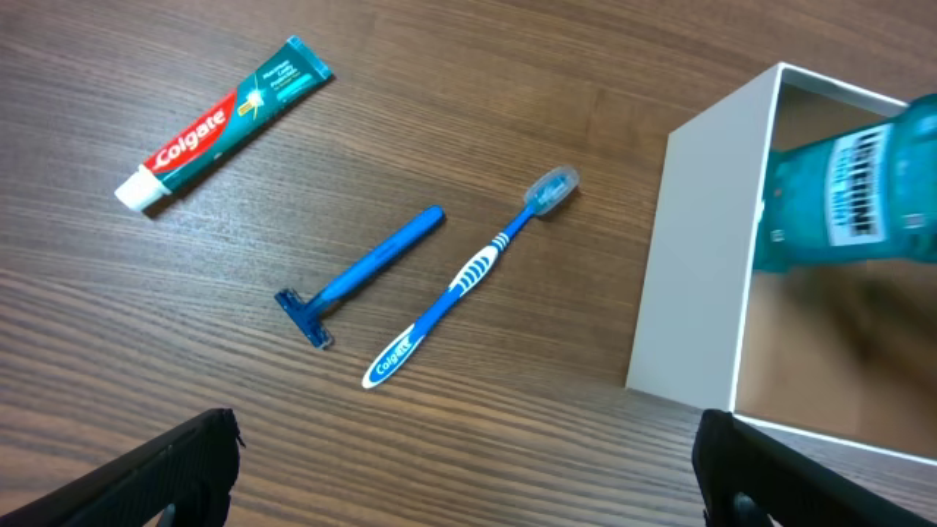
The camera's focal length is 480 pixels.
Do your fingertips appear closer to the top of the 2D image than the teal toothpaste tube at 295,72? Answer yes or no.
no
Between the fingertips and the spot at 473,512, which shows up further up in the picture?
the fingertips
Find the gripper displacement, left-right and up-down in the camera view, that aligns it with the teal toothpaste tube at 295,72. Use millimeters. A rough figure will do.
left: 109, up: 50
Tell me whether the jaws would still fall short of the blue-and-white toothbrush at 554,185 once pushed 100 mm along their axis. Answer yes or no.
yes
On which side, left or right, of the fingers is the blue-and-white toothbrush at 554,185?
right
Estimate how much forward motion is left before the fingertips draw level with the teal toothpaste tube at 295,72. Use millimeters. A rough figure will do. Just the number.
248
